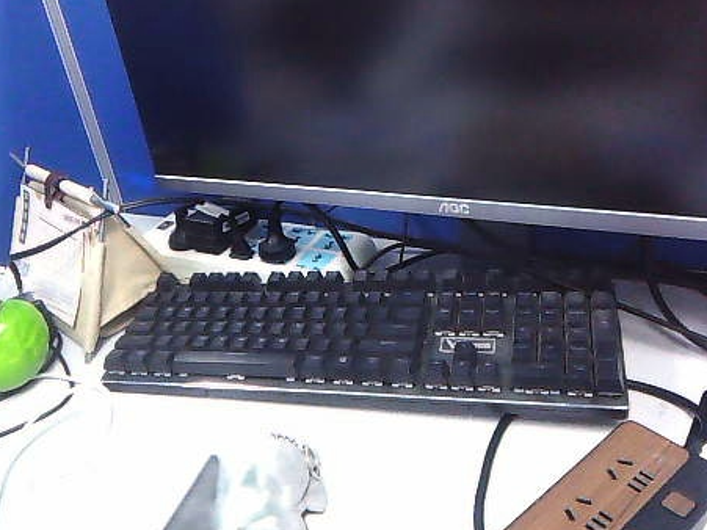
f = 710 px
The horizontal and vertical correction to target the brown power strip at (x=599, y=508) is 182 mm right and 296 mm down.
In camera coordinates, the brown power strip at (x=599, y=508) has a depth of 415 mm.
